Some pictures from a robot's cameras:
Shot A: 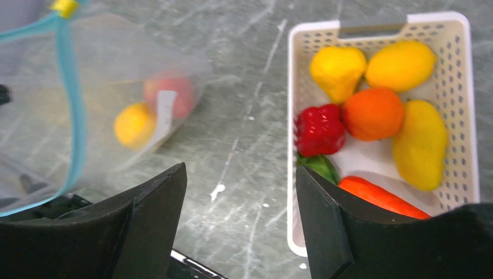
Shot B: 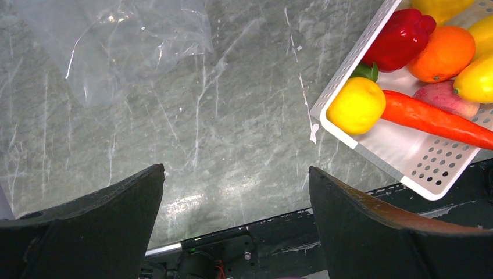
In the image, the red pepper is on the right.
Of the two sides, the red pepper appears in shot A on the right.
